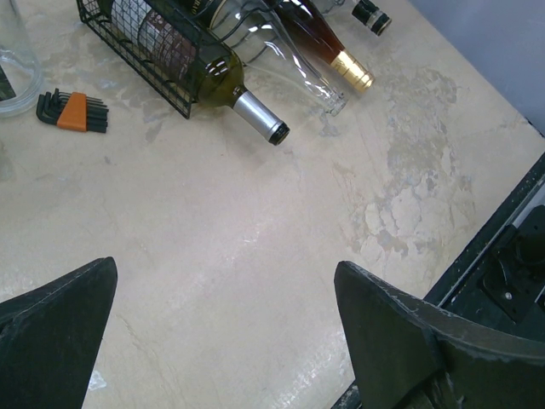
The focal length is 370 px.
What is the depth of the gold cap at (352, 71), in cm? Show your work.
Real size ≈ 6.3 cm
Edge pixels: (336, 56), (369, 86)
Size in the image = √((369 - 336)² + (86 - 56)²) = 45 px
Depth = focal length × real size / size in the image = 370 × 6.3 / 45 = 51.8 cm
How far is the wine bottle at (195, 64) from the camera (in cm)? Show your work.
Real size ≈ 6.3 cm
Edge pixels: (180, 83), (215, 41)
Size in the image = √((215 - 180)² + (83 - 41)²) = 55 px
Depth = focal length × real size / size in the image = 370 × 6.3 / 55 = 42.4 cm
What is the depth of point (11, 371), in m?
0.080
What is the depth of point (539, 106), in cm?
66.0
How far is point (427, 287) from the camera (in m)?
0.474
